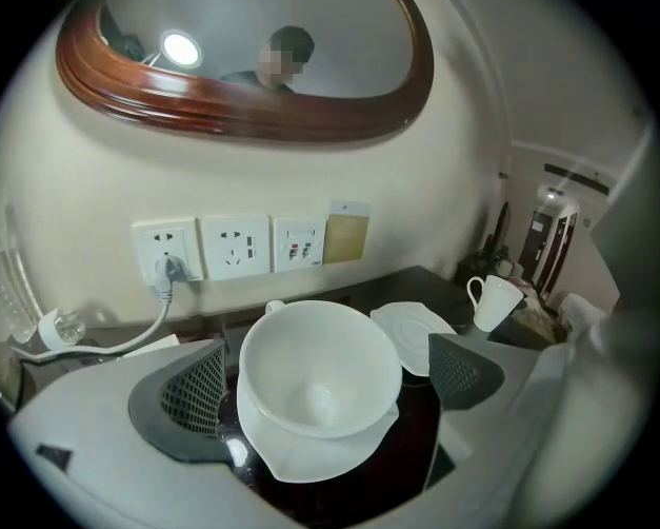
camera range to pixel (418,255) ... 50.2cm
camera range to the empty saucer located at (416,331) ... 22.5cm
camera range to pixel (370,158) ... 25.8cm
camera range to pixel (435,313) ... 25.8cm
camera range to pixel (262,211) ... 20.4cm
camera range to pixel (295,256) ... 25.5cm
